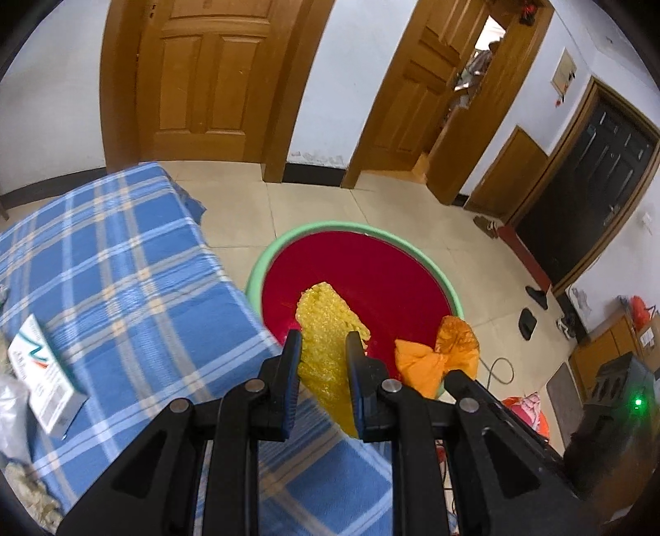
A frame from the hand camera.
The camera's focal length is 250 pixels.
farther from camera (the point at x=341, y=177 vs the blue checked cloth at x=123, y=268): the point at x=341, y=177
depth at the point at x=250, y=145: 49.6 in
depth to the point at x=168, y=114: 37.4 in
